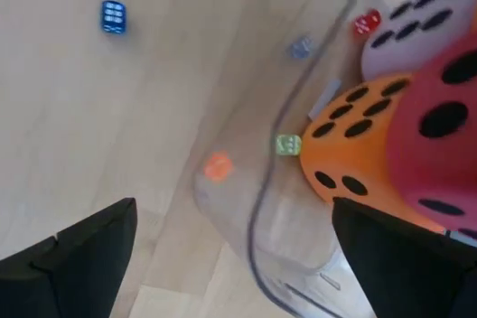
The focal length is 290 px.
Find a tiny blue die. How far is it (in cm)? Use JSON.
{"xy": [113, 13], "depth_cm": 16.9}
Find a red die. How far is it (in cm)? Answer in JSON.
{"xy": [368, 22], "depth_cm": 24.2}
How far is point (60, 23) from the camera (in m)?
0.167
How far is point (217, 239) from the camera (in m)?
0.210
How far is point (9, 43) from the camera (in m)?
0.159
